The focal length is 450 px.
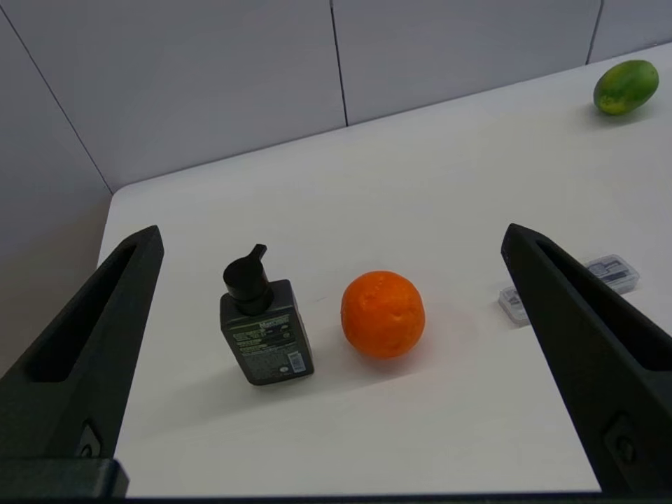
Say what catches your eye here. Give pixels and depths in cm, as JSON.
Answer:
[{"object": "orange", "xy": [383, 314], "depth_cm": 38.5}]

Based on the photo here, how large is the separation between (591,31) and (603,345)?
2.646 feet

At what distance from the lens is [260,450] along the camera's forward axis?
1.257 feet

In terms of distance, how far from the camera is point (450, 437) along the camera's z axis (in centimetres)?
37.1

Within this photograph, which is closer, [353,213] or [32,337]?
[353,213]

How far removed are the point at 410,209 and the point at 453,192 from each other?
0.061 m

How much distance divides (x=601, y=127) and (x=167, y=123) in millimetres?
610

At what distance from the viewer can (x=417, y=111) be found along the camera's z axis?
73.5 centimetres

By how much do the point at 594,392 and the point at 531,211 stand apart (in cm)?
49.3

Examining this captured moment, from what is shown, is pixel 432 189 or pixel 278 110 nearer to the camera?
pixel 432 189

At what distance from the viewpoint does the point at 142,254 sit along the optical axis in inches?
4.09

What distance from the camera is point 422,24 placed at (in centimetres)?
65.2

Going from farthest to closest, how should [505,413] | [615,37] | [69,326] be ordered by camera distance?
[615,37] → [505,413] → [69,326]

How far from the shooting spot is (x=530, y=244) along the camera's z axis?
0.369 feet

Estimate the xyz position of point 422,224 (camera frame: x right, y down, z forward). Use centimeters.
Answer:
(10.3, -3.3, 55.3)

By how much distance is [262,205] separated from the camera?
0.624m

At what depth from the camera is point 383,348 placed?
39.6 cm

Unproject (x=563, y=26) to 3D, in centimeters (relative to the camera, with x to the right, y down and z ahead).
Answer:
(34.1, -34.0, 70.5)
